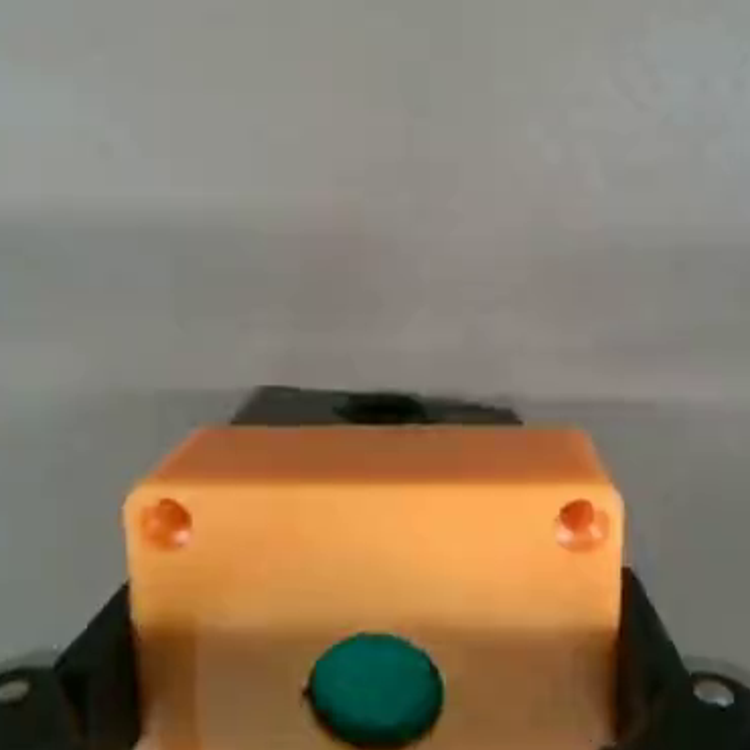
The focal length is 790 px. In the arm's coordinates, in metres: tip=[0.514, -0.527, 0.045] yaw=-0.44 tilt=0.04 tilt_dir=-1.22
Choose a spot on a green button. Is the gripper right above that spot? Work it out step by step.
Green button: pixel (373, 686)
Where the gripper would land: (391, 586)
Gap right in the image ≈ -0.002 m
Gap up in the image ≈ -0.001 m
Image right, in the arm's axes = (cos(yaw), sin(yaw)) = (cos(-0.44), sin(-0.44)) = (0.905, -0.426)
Image up, in the arm's axes = (-sin(yaw), cos(yaw)) = (0.426, 0.905)
Move = gap right * image right + gap up * image up = -0.002 * (0.905, -0.426) + (-0.001) * (0.426, 0.905) = (-0.002, 0.000) m
New position = tip + move = (0.514, -0.527) + (-0.002, 0.000) = (0.512, -0.527) m
Distance to move = sqrt((-0.002)^2 + 0.000^2) = 0.002 m
Lined up (within 0.02 m)? 0.002 < 0.02, so yes
